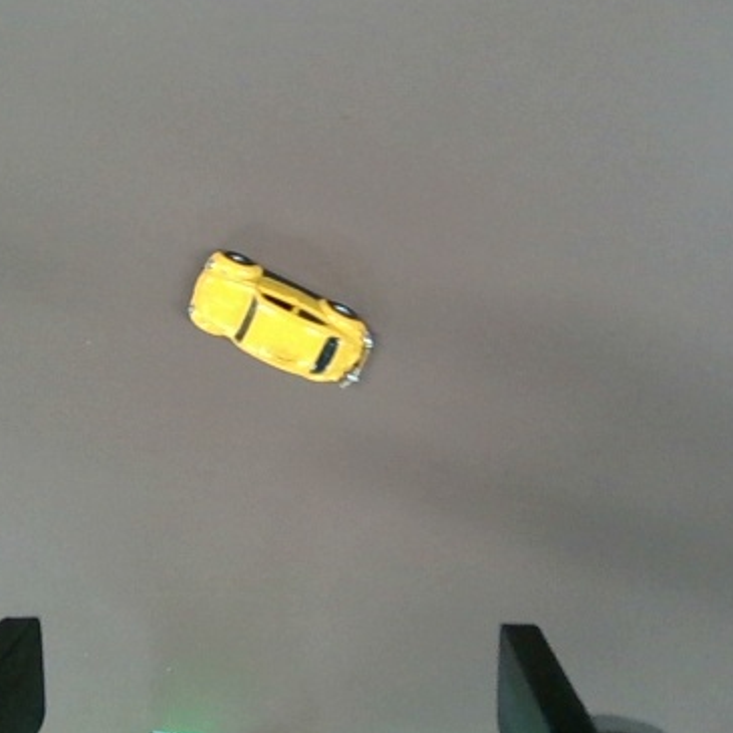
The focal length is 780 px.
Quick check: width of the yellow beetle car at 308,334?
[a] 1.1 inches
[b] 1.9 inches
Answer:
[b]
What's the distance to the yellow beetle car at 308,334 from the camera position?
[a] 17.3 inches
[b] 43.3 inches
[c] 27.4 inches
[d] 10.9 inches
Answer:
[a]
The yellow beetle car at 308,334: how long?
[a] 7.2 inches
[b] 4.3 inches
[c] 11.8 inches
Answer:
[b]
